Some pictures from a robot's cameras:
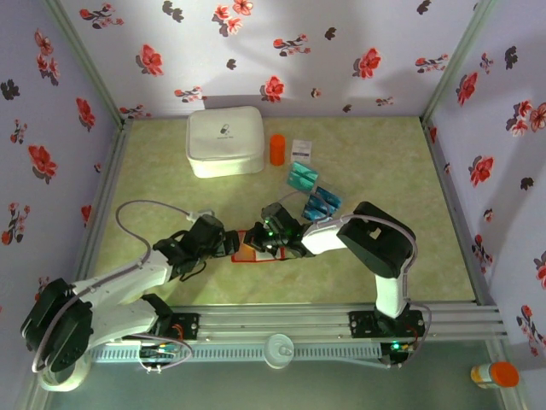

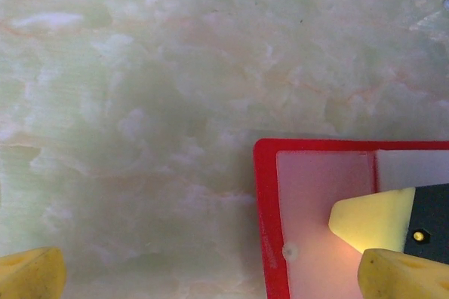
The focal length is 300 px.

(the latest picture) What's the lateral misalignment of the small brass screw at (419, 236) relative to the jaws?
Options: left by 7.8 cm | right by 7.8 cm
right by 7.8 cm
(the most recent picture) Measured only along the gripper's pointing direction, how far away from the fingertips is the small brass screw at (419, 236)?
1.4 cm
